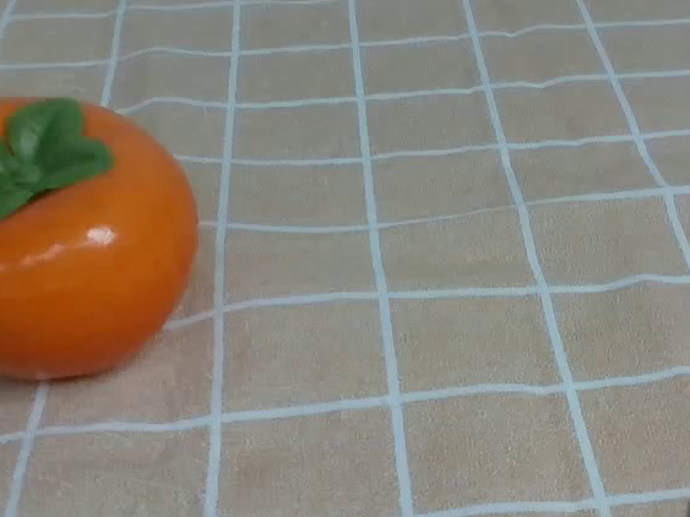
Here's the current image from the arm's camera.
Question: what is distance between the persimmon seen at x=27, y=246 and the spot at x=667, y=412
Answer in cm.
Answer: 17.2 centimeters.

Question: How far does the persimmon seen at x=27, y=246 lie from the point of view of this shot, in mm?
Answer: 284 millimeters.

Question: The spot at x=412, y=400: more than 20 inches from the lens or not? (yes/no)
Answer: No.

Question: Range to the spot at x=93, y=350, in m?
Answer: 0.299 meters.

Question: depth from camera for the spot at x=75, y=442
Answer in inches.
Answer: 12.0 inches.

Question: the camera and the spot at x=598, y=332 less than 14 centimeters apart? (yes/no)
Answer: No.

